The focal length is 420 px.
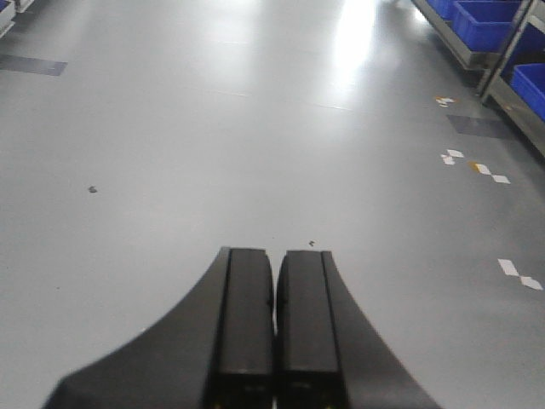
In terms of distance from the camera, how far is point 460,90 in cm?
252.5

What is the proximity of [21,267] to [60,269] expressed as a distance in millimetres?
108

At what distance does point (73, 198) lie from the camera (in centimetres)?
140.3

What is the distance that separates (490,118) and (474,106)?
0.349ft

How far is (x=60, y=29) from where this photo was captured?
9.026ft

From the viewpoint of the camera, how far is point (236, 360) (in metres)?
0.088

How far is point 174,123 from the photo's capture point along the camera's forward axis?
1.885 meters

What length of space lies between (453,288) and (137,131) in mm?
1325

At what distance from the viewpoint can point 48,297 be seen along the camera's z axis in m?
1.122

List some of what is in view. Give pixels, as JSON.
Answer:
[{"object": "shelf", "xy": [502, 51]}]

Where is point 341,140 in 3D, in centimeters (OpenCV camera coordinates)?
(36.5, -21.2, 194.3)

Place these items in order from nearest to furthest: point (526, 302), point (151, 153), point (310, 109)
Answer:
point (526, 302) → point (151, 153) → point (310, 109)

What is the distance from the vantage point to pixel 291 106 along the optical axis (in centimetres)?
209.8

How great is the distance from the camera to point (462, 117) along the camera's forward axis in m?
2.298

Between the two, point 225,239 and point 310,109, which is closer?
point 225,239

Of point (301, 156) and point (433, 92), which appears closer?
point (301, 156)

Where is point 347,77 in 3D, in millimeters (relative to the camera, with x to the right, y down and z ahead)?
(504, -641, 2505)

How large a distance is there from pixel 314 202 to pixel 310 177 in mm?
151
